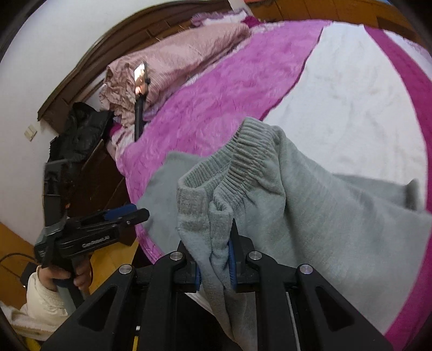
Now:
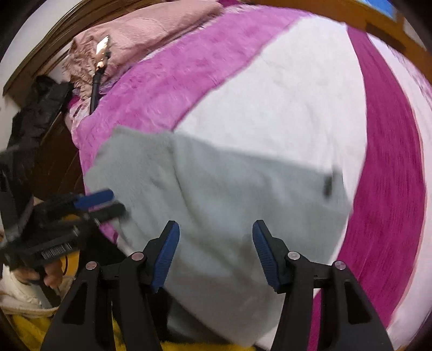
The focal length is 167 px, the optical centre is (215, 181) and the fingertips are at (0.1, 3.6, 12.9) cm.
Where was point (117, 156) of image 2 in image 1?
[173, 185]
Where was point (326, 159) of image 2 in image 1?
[398, 170]
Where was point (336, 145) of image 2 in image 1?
[403, 154]
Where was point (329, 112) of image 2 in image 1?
[387, 120]
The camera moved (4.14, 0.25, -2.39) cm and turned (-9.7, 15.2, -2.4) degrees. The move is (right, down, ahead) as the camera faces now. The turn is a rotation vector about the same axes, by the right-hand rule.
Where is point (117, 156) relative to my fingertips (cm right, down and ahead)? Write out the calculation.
Same point in image 1: (173, 185)
Lens distortion: too large to triangulate
Depth by eye ≈ 24.7 cm
Right of the camera ≈ -16.9 cm
Down from the camera ≈ -4.2 cm
Offset = (right, down, depth) - fingertips = (-16.9, -4.2, 24.7) - (0.1, 3.6, 12.9) = (-17.0, -7.8, 11.8) cm
Between the fingers? no
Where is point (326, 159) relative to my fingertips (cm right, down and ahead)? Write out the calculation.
Same point in image 1: (398, 170)
Lens distortion: too large to triangulate
Depth by eye ≈ 17.8 cm
Right of the camera ≈ 14.2 cm
Down from the camera ≈ -2.7 cm
Offset = (right, down, depth) - fingertips = (14.2, -2.7, 17.8) - (0.1, 3.6, 12.9) = (14.1, -6.3, 4.9) cm
Between the fingers? no
